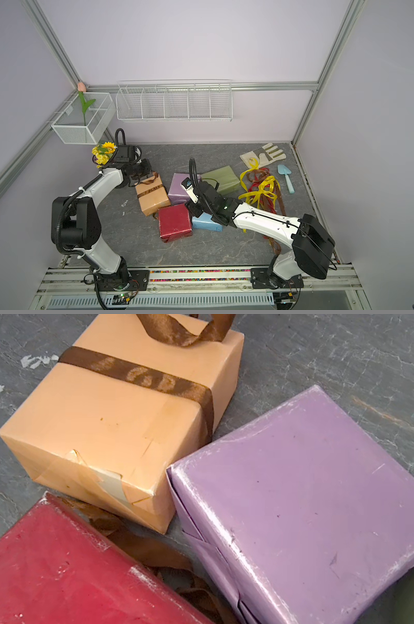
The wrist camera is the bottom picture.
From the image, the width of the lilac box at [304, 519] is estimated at 14.2 centimetres.
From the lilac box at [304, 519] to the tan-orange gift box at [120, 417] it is 15.2 centimetres.
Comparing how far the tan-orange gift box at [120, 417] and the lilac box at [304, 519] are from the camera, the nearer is the lilac box.
